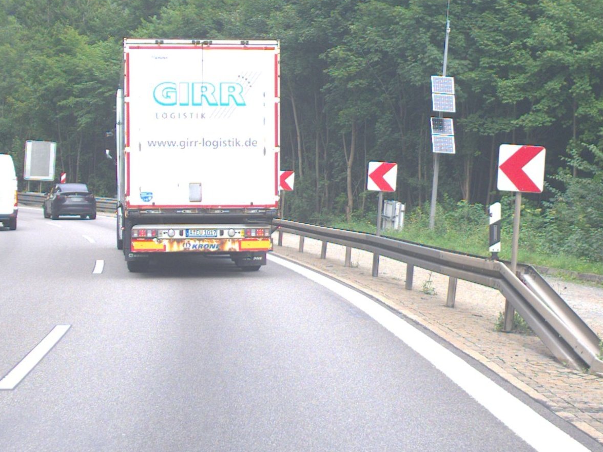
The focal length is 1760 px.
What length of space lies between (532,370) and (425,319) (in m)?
5.09

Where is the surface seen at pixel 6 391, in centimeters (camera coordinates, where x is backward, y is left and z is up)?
(-1343, 225, -125)

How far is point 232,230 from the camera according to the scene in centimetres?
2847

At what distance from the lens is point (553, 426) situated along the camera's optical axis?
11.5 m

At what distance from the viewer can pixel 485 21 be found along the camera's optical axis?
224ft

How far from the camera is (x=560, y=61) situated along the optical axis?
2601 inches

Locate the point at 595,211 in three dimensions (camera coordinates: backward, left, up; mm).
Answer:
(-58949, -9845, 482)

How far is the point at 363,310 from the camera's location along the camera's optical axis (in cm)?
2174

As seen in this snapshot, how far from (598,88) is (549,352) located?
161ft

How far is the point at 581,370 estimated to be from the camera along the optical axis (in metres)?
15.3

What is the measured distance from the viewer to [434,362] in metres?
15.6

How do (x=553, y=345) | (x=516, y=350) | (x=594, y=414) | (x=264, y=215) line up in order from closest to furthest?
(x=594, y=414), (x=516, y=350), (x=553, y=345), (x=264, y=215)

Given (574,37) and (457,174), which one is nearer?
(574,37)

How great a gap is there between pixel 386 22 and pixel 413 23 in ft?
7.84

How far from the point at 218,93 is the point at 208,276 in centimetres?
338

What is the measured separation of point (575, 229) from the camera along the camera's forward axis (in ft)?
179

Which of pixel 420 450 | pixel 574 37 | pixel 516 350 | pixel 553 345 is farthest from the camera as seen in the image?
pixel 574 37

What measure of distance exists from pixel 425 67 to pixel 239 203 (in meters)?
41.7

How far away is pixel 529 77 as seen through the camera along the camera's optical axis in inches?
2755

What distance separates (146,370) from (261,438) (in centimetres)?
414

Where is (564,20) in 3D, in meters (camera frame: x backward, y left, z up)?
(-66.03, -9.88, 7.65)

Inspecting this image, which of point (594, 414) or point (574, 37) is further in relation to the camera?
point (574, 37)

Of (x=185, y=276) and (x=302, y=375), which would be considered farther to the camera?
(x=185, y=276)
